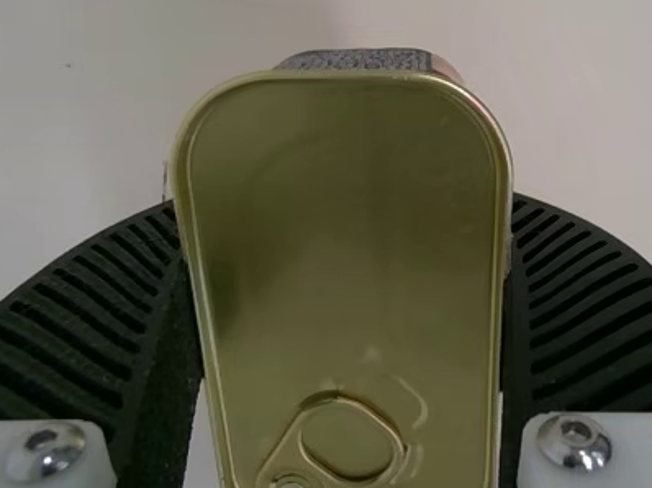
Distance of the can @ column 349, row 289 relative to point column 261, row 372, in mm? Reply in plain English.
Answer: Straight-line distance, point column 261, row 372 to the can @ column 349, row 289: 23 mm.
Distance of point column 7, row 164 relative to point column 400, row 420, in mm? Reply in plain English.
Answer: Straight-line distance, point column 400, row 420 to point column 7, row 164: 187 mm.
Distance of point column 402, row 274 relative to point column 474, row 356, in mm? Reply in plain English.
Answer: Straight-line distance, point column 474, row 356 to point column 402, row 274: 20 mm.
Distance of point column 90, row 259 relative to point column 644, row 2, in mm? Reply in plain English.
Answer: Straight-line distance, point column 644, row 2 to point column 90, row 259: 171 mm.
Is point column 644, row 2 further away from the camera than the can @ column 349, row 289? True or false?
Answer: true
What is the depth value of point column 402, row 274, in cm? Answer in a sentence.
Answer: The z-distance from the camera to point column 402, row 274 is 10.9 cm.
